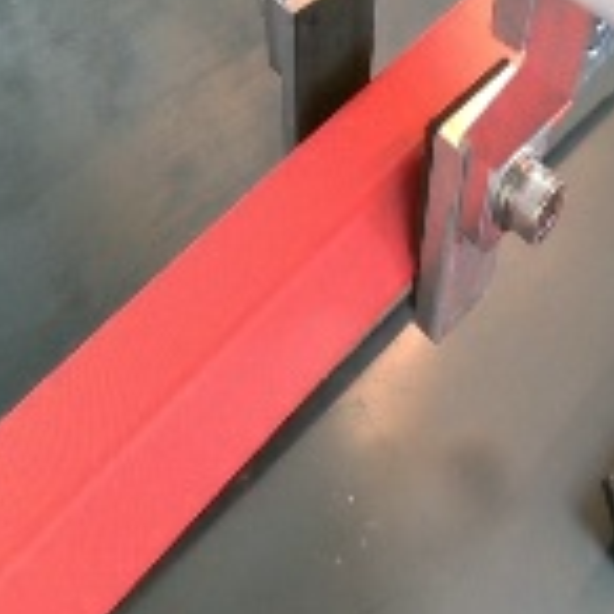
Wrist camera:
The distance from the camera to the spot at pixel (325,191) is 12.8 cm.
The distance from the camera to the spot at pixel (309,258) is 12.1 cm.
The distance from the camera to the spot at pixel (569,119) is 41.9 cm.
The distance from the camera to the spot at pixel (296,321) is 12.3 cm.
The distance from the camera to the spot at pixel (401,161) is 13.0 cm.
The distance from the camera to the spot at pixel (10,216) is 26.2 cm.
